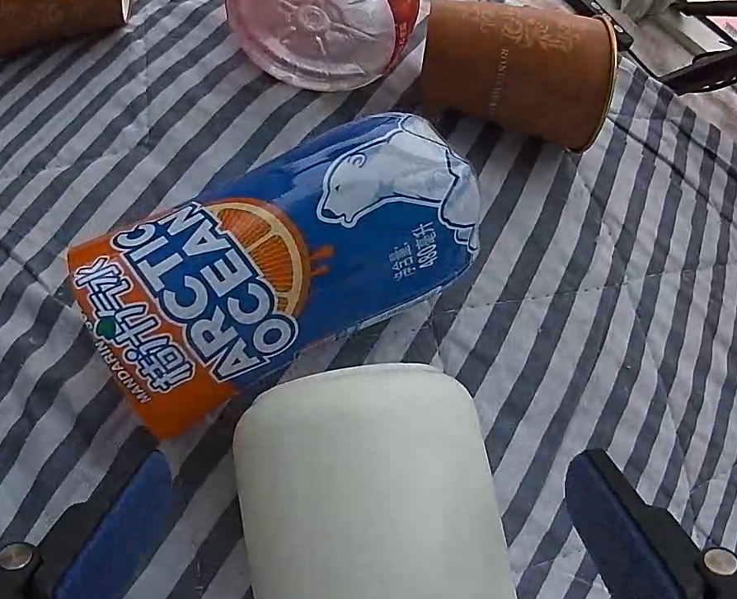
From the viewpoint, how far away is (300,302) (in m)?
0.139

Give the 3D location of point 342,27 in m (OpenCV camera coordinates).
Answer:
(-0.011, -0.119, 0.199)

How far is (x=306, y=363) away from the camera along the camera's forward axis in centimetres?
18.4

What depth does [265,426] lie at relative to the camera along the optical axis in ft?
0.411

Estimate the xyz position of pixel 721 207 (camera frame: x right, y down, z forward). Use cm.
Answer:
(22.1, -5.9, 25.9)

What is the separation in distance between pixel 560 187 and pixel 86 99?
24.4cm

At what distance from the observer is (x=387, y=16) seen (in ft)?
0.610

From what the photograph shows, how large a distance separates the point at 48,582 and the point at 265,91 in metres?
0.224

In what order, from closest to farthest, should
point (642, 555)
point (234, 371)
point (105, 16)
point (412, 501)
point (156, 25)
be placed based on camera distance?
point (642, 555), point (412, 501), point (234, 371), point (105, 16), point (156, 25)

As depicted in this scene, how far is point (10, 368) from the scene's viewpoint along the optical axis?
16.1 centimetres

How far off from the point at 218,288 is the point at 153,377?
0.029m

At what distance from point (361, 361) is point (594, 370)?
0.101 m

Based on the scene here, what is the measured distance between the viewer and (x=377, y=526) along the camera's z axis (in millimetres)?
107

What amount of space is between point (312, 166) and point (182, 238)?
43 millimetres

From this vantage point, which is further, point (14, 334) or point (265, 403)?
point (14, 334)

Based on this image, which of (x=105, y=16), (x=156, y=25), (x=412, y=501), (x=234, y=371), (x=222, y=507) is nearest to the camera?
(x=412, y=501)

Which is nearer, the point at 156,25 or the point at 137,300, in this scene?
the point at 137,300

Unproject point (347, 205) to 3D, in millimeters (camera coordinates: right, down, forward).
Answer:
(-6, -26, 141)

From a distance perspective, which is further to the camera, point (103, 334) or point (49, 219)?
point (49, 219)

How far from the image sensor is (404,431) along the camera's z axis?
11.9 cm

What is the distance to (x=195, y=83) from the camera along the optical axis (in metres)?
0.225

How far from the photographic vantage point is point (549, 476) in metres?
0.183

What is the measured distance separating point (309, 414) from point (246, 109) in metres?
0.162
